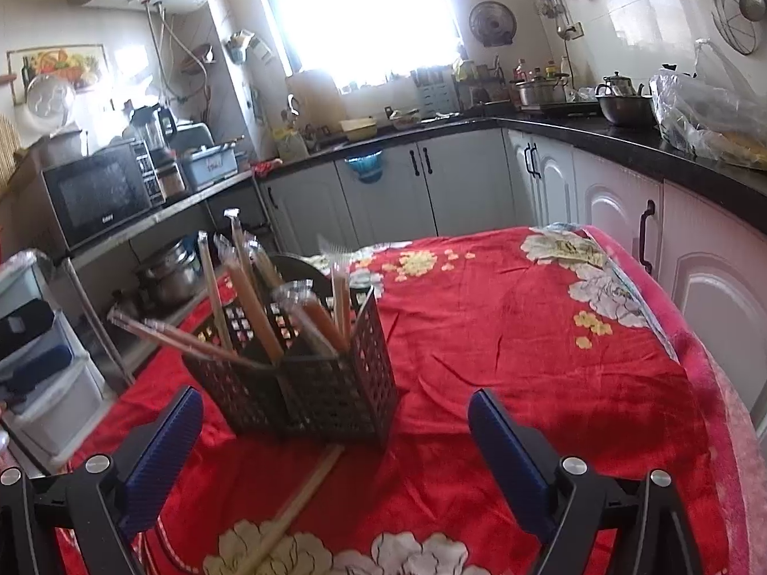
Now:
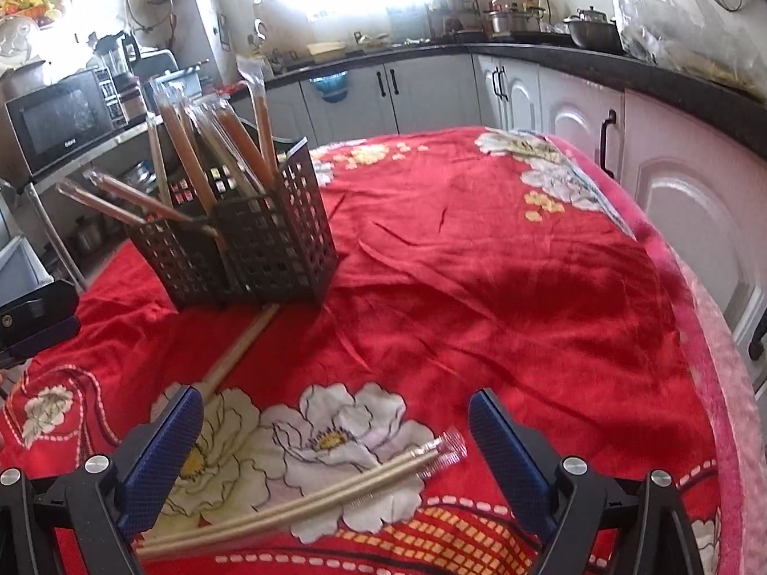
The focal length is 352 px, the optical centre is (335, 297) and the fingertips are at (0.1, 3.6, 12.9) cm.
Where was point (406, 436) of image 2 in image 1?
out of view
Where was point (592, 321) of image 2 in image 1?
[635, 458]
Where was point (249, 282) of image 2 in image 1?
[312, 422]
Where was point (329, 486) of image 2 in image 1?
out of view
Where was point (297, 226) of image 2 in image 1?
[366, 383]
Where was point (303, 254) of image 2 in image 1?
[371, 406]
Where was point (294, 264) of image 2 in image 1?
[361, 414]
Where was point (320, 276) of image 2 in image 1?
[384, 421]
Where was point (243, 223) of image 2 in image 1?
[313, 378]
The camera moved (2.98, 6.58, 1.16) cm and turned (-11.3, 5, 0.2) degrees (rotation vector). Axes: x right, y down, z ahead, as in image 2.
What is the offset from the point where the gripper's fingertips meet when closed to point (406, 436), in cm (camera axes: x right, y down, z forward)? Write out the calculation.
Match in image 1: out of view, so can't triangulate
Depth ≈ 18.4 cm
Right of the camera ≈ 4.0 cm
Down from the camera ≈ 7.8 cm
From the fingertips = (right, down, depth) - fingertips = (4.0, 7.8, 18.4) - (0.1, 3.6, 12.9) = (3.9, 4.2, 5.5) cm
Is that point where the fingertips would close? no
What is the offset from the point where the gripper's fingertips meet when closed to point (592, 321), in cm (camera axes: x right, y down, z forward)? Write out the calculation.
Match in image 1: (635, 458)
Lens distortion: too large to triangulate
Depth ≈ 19.6 cm
Right of the camera ≈ 17.9 cm
Down from the camera ≈ 1.6 cm
From the fingertips = (right, down, depth) - fingertips = (17.9, 1.6, 19.6) - (0.1, 3.6, 12.9) = (17.8, -2.0, 6.7) cm
Is that point where the fingertips would close? no
